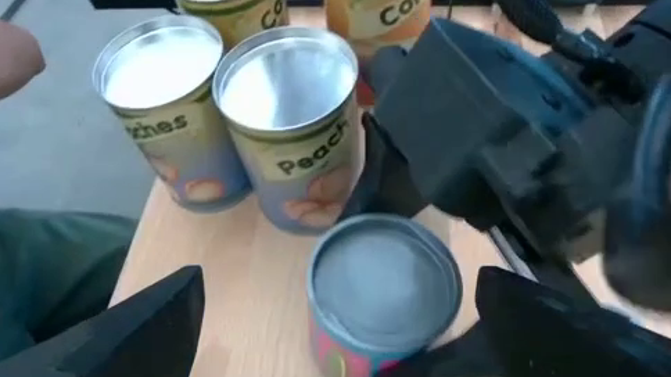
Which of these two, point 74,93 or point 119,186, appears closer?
point 119,186

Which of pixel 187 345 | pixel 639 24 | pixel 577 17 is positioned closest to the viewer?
pixel 187 345

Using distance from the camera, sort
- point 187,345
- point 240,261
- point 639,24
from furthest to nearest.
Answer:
1. point 240,261
2. point 639,24
3. point 187,345

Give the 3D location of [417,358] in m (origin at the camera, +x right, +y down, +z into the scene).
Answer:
(0.033, 0.069, 0.182)

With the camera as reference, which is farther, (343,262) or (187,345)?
(343,262)

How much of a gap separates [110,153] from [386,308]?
5.525 feet

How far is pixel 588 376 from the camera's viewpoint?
0.245 ft

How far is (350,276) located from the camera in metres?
0.199

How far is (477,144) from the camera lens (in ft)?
0.405

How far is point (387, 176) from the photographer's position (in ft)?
0.682

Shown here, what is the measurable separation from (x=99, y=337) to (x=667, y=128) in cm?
12.3

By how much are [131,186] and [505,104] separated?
1.602 meters

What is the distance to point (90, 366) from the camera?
0.057 m

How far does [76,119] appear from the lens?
5.704 feet

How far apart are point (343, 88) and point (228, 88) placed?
0.182 ft

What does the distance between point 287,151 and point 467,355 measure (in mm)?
115

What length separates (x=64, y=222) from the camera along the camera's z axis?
655mm

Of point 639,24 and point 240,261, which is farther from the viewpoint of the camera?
point 240,261

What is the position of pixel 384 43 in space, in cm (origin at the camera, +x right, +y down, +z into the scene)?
(3.0, -8.9, 28.0)

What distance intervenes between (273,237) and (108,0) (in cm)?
62.1

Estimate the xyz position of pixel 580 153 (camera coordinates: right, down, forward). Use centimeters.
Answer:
(6.5, -0.9, 12.4)

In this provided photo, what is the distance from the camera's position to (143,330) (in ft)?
0.232

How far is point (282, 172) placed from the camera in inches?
8.76
